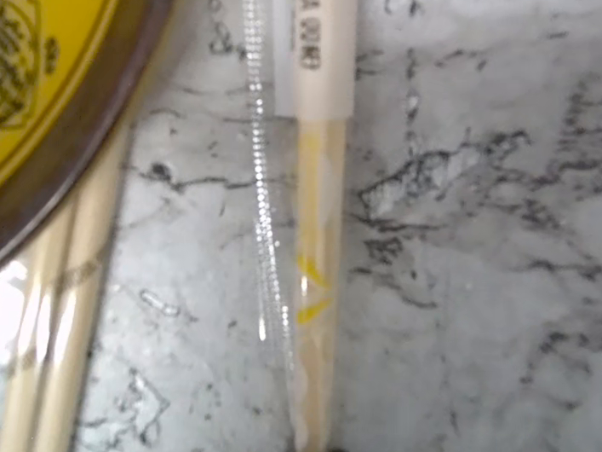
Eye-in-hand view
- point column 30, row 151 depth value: 7 cm.
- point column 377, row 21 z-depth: 8 cm.
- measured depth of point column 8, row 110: 7 cm.
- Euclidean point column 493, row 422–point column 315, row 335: 3 cm.
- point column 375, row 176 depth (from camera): 8 cm.
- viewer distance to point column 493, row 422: 9 cm.
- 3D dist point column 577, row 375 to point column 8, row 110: 9 cm.
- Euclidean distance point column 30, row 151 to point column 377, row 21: 5 cm.
